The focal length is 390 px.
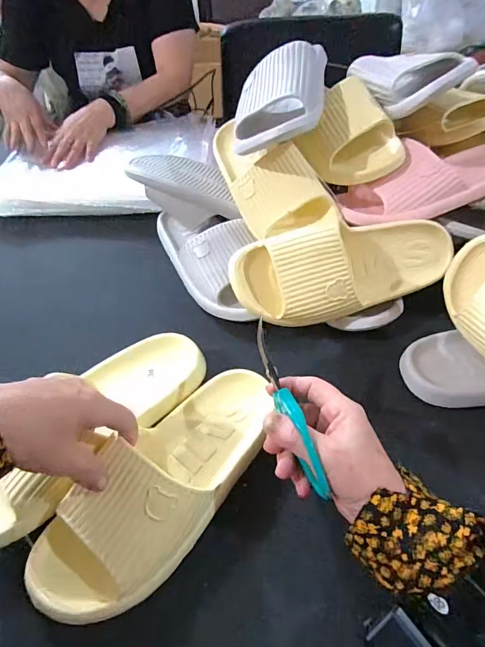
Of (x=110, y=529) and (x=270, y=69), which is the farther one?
(x=270, y=69)

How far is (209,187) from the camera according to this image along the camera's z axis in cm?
56.7

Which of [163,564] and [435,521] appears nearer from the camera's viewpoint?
[435,521]

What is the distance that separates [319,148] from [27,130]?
2.096 feet

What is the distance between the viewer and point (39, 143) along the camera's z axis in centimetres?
79.6

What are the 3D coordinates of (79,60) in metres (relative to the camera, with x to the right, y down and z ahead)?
(-0.394, -0.637, 0.951)

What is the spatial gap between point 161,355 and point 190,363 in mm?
34

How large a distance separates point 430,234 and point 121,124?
729 millimetres

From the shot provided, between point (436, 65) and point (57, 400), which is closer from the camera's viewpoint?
point (57, 400)

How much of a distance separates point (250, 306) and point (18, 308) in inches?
19.71

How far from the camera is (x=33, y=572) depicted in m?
0.308

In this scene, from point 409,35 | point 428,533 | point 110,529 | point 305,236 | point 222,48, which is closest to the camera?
point 428,533

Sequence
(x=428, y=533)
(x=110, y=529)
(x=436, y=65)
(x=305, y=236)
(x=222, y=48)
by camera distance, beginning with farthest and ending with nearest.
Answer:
(x=222, y=48)
(x=436, y=65)
(x=305, y=236)
(x=110, y=529)
(x=428, y=533)

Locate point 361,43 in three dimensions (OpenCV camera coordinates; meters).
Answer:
(0.334, -0.785, 1.098)

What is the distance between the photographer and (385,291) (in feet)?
1.472

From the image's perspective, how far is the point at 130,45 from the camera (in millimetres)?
953

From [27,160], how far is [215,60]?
0.580m

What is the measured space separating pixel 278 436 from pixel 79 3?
3.596 ft

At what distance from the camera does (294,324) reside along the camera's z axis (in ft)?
1.447

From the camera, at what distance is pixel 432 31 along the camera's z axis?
2.108m

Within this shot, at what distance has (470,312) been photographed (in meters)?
0.384

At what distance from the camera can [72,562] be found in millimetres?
308

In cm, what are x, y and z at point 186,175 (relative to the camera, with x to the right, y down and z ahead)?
(-8.1, -21.5, 57.0)
